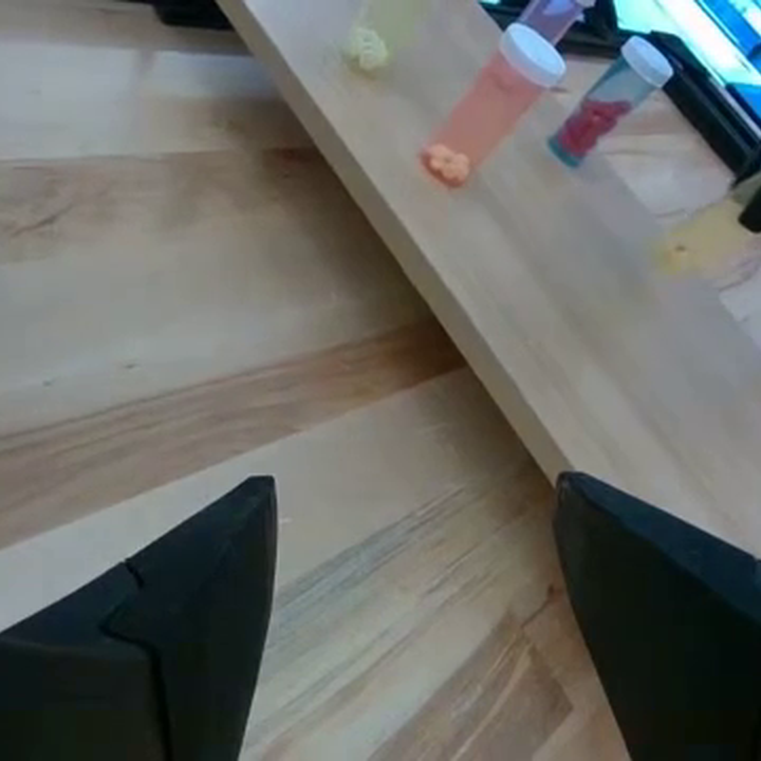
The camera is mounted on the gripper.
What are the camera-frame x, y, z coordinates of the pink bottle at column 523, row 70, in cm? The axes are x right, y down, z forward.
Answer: (6.3, -11.6, 25.1)
